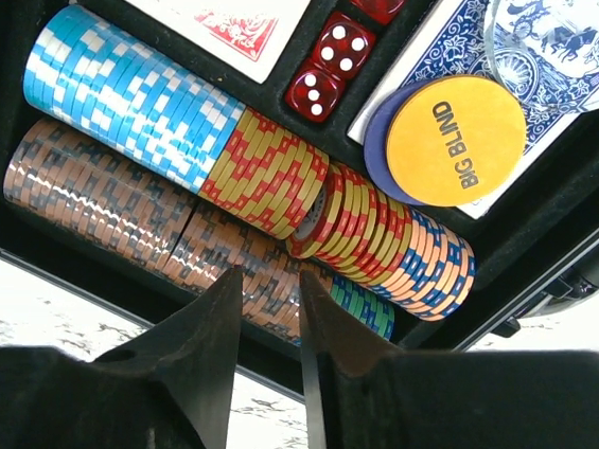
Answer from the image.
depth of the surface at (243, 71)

149 millimeters, roughly.

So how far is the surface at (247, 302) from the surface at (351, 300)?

Around 46 millimeters.

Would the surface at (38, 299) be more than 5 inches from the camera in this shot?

Yes.

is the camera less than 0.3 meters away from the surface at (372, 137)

Yes.

